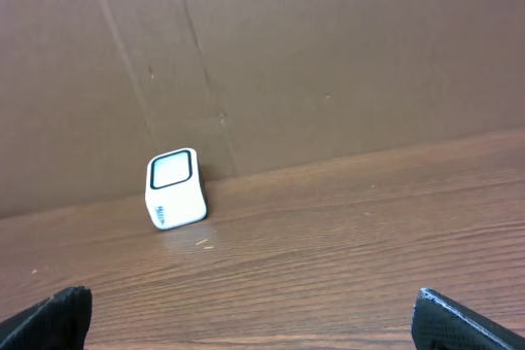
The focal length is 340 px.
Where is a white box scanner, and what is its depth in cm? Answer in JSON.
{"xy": [175, 196], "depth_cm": 52.6}
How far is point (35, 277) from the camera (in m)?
0.518
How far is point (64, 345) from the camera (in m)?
0.083
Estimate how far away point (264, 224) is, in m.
0.484
